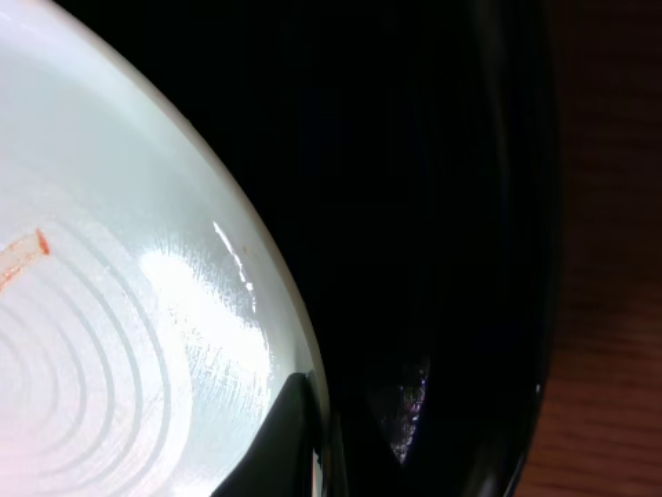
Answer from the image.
Ranking the point at <324, 403> and the point at <171, 424> by depth, the farther comes out as the point at <171, 424>.
From where the picture was taken, the point at <14, 383> is about 11.1 cm away.
Of the point at <146, 185> and the point at <162, 424>, the one with the larger depth is the point at <162, 424>.
The camera sees the point at <206, 338> at a depth of 10.2 cm.
The point at <243, 395> has a depth from the camera of 10.7 cm.
The direct distance between the point at <14, 383> and the point at <243, 395> works out to 6.0 cm.
A straight line from the point at <324, 403> to the point at <146, 185> would be 5.8 cm long.
A string stretched from the point at <206, 338> to the point at <171, 424> would measure 2.9 cm.
